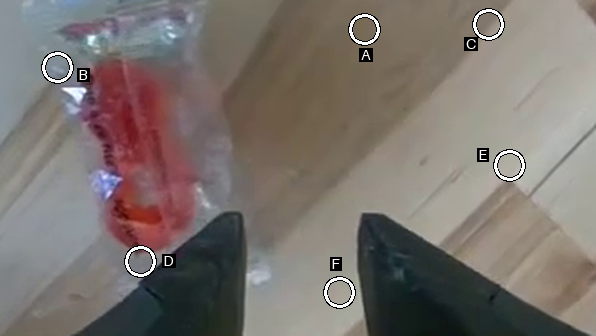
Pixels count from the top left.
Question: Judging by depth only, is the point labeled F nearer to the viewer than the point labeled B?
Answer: no

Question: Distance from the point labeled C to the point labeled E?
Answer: around 3.7 cm

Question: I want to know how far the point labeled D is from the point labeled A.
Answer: around 7.8 cm

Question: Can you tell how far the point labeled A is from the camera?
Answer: around 13.3 cm

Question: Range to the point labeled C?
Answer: around 13.8 cm

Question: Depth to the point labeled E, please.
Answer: around 15.1 cm

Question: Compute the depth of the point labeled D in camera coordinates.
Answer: around 14.3 cm

